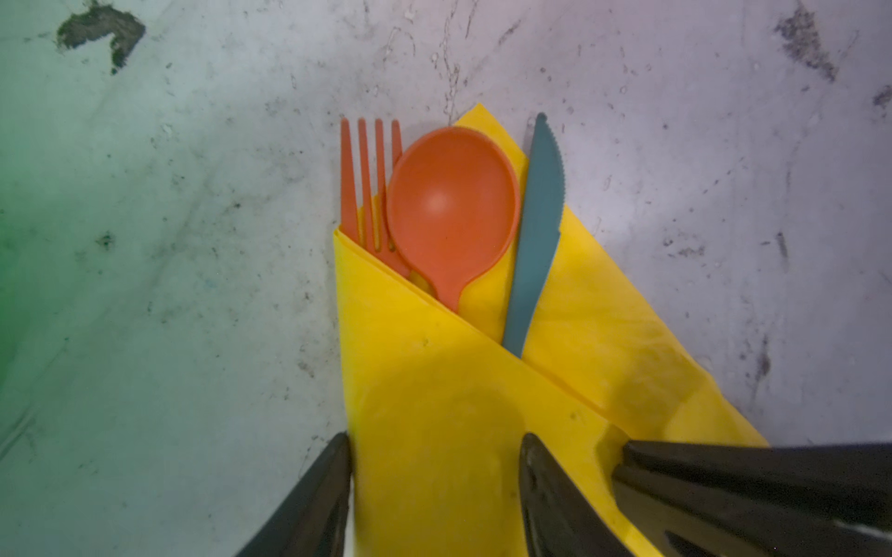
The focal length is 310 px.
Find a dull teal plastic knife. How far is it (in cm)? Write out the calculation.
Location: (536, 232)
Opposite edges: (518, 233), (559, 239)
Span in the image = sqrt((559 - 518)^2 + (239 - 233)^2) = 41 px
Real span ≈ 1.4 cm
Depth = focal length * real span / span in the image = 310 * 1.4 / 41 = 10.6 cm
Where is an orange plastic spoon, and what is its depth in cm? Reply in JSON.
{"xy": [451, 203], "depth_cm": 9.9}
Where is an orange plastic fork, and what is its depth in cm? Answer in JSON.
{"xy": [350, 195], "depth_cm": 10.7}
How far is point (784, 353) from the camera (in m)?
0.105
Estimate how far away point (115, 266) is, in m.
0.110
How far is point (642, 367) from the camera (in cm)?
10.3
